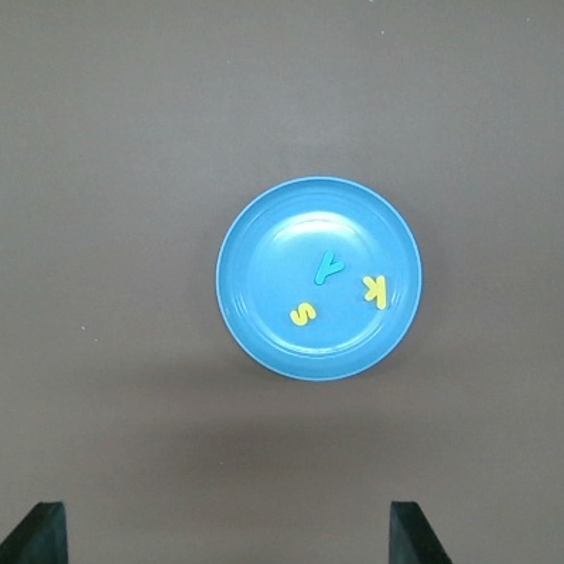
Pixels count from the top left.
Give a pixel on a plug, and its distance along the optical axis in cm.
not in this picture
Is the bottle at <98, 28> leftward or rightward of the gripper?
no bottle visible
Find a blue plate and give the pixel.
<280, 239>
